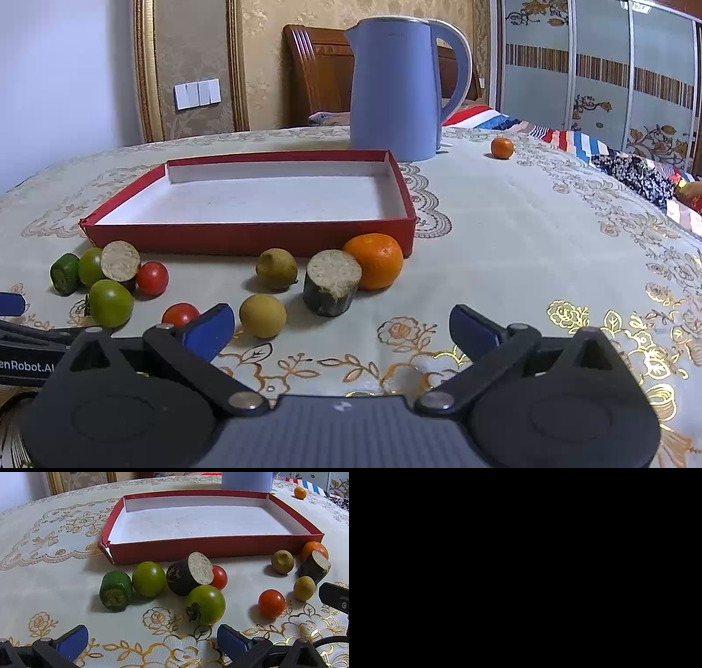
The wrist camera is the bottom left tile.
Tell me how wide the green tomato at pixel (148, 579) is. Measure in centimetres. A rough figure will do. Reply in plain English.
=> 3cm
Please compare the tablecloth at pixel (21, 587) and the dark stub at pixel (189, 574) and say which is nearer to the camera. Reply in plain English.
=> The closer one is the dark stub.
